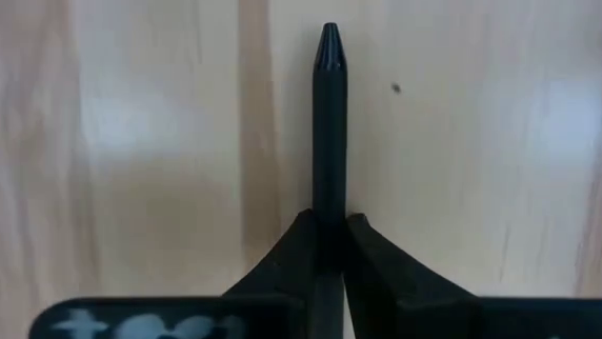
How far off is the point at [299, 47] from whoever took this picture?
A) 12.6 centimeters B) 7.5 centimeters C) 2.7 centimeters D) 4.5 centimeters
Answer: B
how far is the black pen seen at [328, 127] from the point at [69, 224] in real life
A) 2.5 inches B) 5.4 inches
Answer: A
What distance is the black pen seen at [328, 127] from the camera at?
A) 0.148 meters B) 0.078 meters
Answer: B
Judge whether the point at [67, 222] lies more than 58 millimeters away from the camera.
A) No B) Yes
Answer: B
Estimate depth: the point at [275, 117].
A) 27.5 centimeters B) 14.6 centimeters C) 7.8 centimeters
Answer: C
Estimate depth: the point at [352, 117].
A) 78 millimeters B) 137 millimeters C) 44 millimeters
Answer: A
